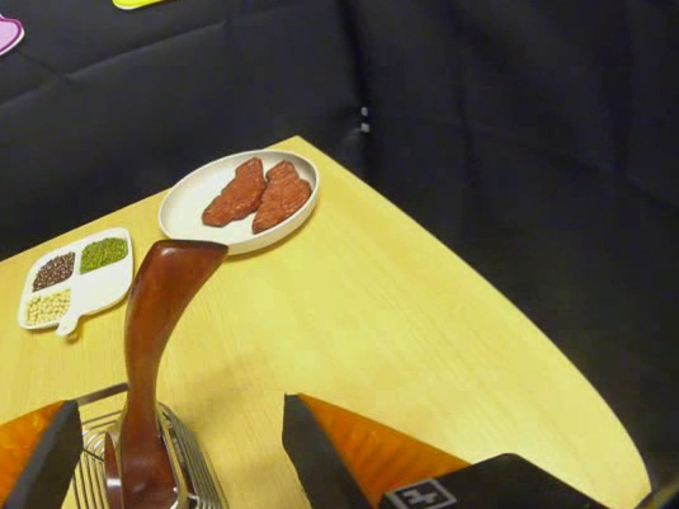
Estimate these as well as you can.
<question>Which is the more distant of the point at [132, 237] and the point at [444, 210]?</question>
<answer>The point at [444, 210]</answer>
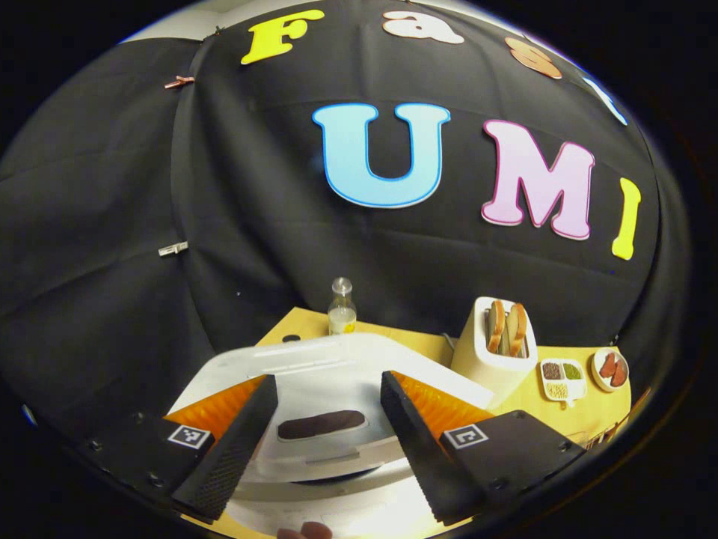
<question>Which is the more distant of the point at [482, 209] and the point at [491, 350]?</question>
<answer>The point at [482, 209]</answer>
